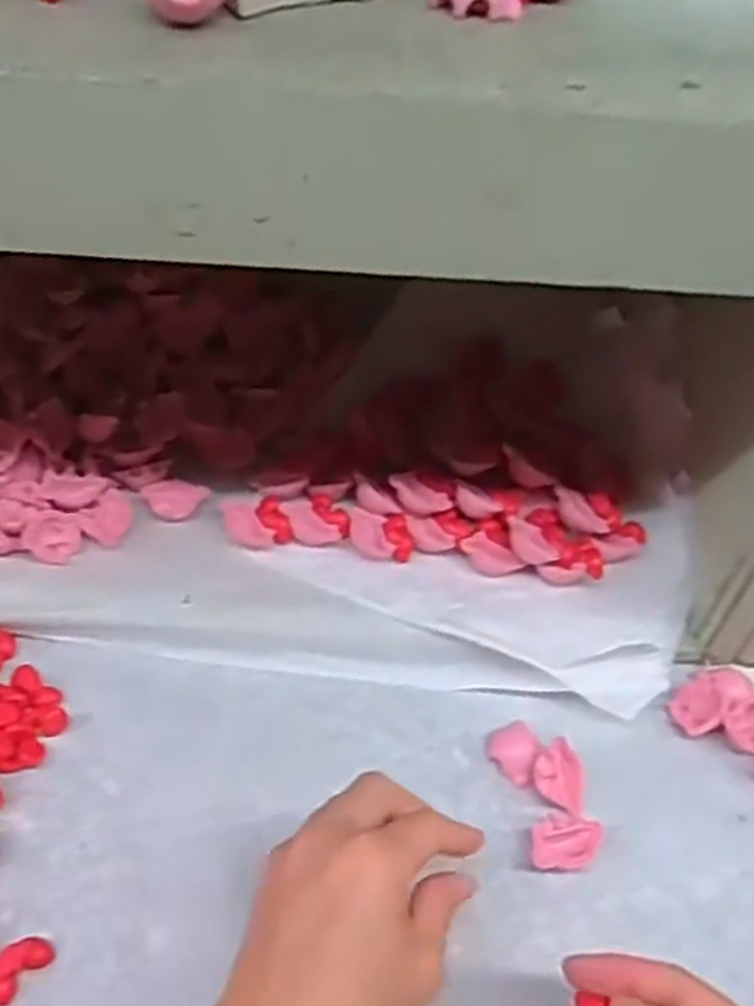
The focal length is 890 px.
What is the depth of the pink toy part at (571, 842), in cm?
42.6
